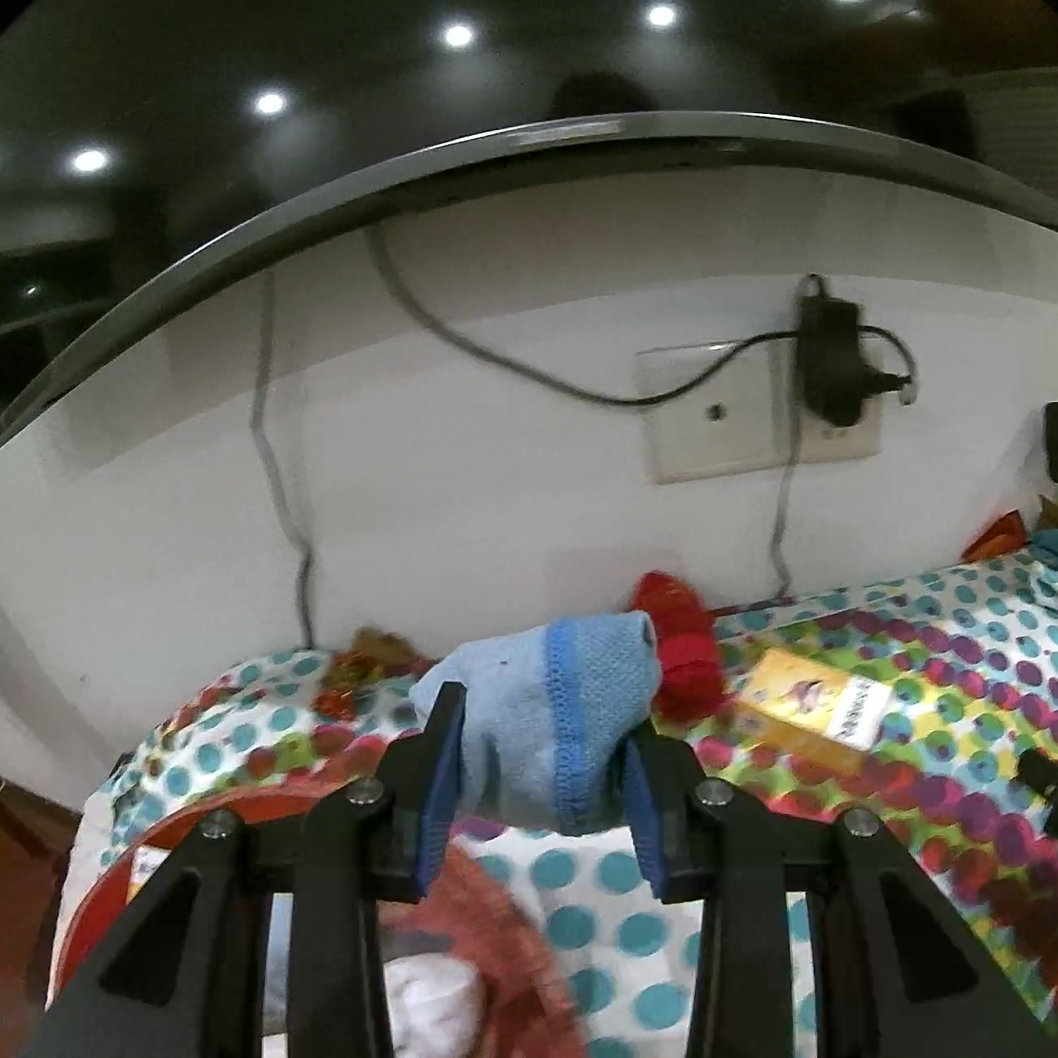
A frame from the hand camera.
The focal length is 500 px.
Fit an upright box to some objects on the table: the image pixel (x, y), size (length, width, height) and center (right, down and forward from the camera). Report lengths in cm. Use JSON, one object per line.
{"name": "yellow box", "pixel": [829, 716], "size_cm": [8.7, 5.4, 3.0], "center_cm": [16.4, 10.6, 24.3]}
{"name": "red cloth bundle", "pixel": [691, 690], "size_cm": [8.9, 4.3, 4.9], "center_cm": [9.5, 7.4, 30.9]}

